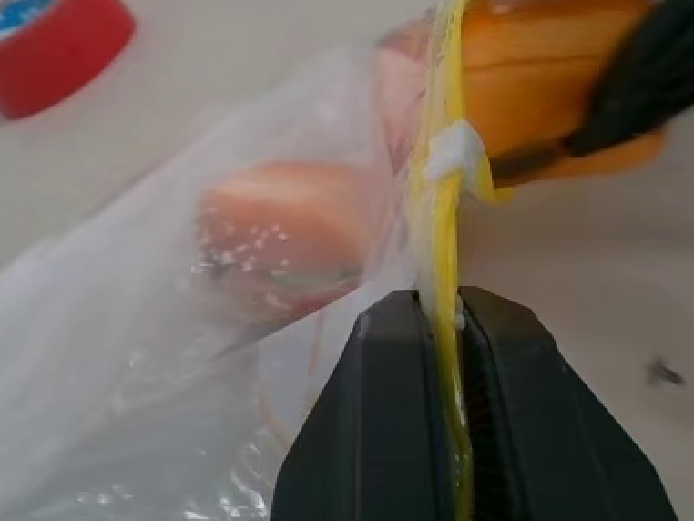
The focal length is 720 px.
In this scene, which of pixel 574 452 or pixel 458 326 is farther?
pixel 458 326

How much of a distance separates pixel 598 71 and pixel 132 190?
0.657 feet

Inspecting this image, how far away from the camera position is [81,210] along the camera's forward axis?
1.048ft

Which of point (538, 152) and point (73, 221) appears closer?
point (538, 152)

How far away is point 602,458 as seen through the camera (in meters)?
0.065

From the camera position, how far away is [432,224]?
95 mm

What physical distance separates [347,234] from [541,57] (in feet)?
0.214

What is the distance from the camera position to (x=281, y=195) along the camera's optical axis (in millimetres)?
195

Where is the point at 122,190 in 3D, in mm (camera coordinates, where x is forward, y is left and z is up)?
(304, 94, 30)

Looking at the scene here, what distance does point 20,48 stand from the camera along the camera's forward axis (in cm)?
40.9

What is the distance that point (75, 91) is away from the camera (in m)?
0.429

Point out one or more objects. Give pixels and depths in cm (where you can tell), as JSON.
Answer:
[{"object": "zipper strip", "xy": [441, 188], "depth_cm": 9.9}, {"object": "clear plastic bag", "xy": [112, 370]}]

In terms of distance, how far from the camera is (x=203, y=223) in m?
0.213

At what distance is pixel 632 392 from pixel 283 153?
0.140 metres

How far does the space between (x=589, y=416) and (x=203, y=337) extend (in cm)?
15.6

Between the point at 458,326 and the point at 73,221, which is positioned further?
the point at 73,221

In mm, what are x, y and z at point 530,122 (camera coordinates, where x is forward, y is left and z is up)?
(153, -40, 30)

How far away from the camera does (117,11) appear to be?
0.442 meters
